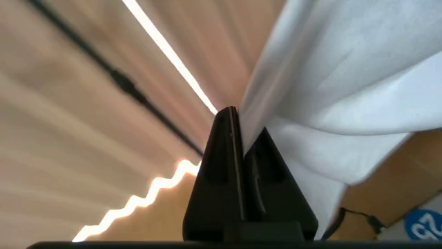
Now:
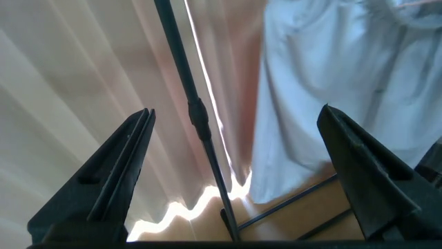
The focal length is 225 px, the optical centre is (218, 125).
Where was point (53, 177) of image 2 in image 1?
[65, 155]
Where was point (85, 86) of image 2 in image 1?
[55, 76]
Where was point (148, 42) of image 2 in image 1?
[92, 23]
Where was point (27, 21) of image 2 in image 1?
out of view
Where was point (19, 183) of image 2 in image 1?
[42, 164]
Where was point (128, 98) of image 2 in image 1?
[98, 78]
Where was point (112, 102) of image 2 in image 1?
[85, 84]
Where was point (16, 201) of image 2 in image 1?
[47, 177]
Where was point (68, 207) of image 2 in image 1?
on the gripper
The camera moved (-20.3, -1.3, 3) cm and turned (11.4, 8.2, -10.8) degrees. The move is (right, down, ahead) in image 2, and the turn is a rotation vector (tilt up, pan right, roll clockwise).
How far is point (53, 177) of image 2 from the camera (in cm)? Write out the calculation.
Same point in image 1: (65, 155)
Lens distortion: small
Without the rotation = (65, 155) rotated by (-11.4, -8.2, 10.8) degrees = (-3, 171)
Shift in x = -3 − 53 = -56 px
Pixels from centre = -3 − 218 = -221 px
Depth = (focal length × move right − pixels from centre × move ahead) ÷ shift = (225 × (-20.3) − (-221) × 3) ÷ (-56) = (-4567.5 − (-663)) ÷ (-56) = -3904.5 ÷ (-56) = 69.7 cm
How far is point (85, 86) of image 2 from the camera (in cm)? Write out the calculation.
Same point in image 1: (55, 76)
Lens distortion: small
Without the rotation = (55, 76) rotated by (-11.4, -8.2, 10.8) degrees = (17, 83)
Shift in x = 17 − 85 = -68 px
Pixels from centre = 17 − 218 = -201 px
Depth = (focal length × move right − pixels from centre × move ahead) ÷ shift = (225 × (-20.3) − (-201) × 3) ÷ (-68) = (-4567.5 − (-603)) ÷ (-68) = -3964.5 ÷ (-68) = 58.3 cm
